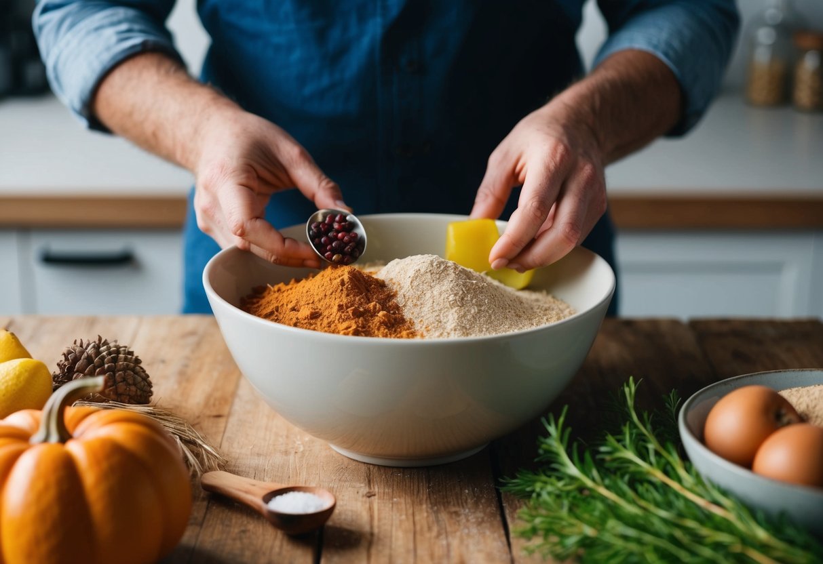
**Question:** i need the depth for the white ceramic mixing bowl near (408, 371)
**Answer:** 86.7 centimetres

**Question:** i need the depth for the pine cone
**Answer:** 100.1 centimetres

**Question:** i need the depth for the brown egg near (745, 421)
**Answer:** 82.2 centimetres

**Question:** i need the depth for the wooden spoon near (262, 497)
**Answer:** 88.0 centimetres

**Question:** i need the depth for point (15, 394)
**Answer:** 93.0 centimetres

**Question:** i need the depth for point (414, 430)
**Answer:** 90.1 centimetres

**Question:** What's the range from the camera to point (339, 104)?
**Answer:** 128.6 centimetres

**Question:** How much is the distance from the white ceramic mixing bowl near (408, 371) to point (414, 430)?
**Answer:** 5.5 centimetres

